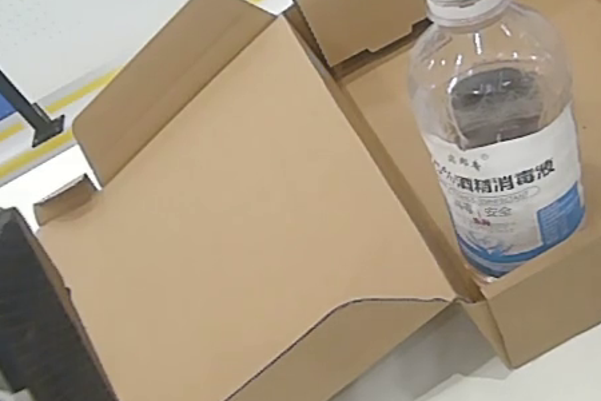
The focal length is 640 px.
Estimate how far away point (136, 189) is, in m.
0.48
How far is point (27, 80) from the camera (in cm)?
242.5
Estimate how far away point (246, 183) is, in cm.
39.5
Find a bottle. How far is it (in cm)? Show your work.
Location: (486, 75)
Edges: (417, 119), (569, 69)
Size in pixels = √((569 - 417)² + (119 - 69)²) = 160 px
Actual size ≈ 6.0 cm
Depth = focal length · actual size / size in pixels = 640 · 6.0 / 160 = 24.0 cm
